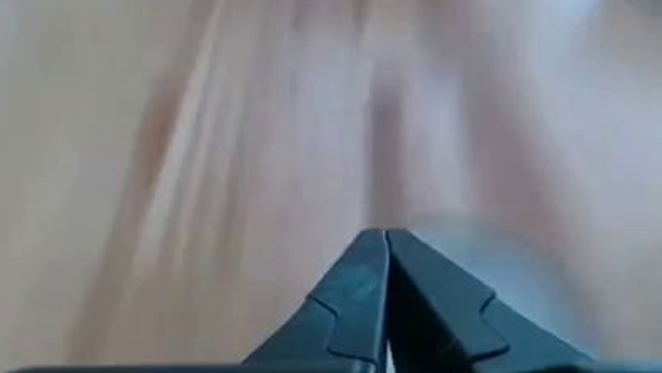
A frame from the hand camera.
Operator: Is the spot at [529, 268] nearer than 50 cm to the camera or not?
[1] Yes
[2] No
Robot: 1
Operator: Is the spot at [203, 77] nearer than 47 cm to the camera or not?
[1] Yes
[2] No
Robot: 1
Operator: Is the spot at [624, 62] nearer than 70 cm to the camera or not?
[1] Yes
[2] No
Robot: 1
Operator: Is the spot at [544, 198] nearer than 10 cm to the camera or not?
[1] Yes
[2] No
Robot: 2
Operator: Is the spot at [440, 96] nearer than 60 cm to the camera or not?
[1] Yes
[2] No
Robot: 1
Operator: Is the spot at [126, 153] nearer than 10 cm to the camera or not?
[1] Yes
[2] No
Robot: 2
